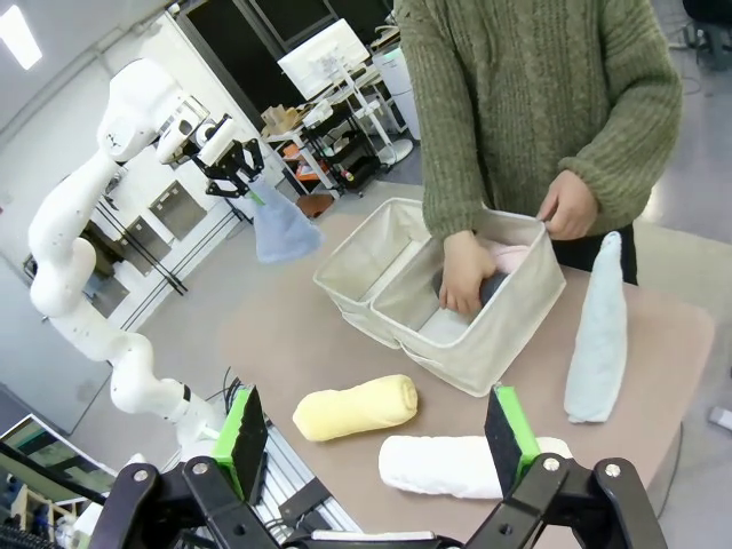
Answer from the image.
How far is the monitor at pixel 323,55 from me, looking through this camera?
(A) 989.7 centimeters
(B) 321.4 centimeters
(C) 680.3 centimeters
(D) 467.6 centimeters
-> B
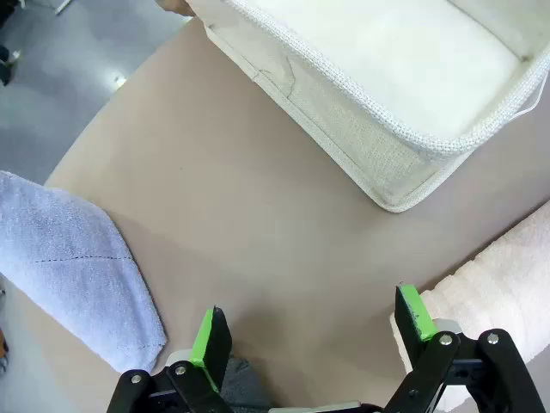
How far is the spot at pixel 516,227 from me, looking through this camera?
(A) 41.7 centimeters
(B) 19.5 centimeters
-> B
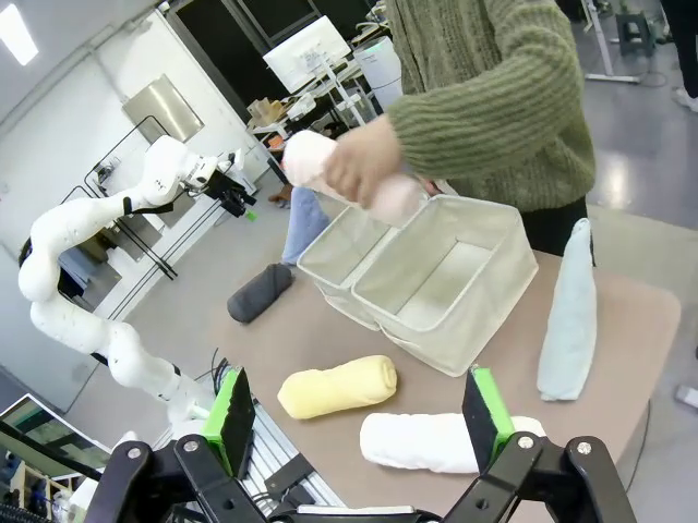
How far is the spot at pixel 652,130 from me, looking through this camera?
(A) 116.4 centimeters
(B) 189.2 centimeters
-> B
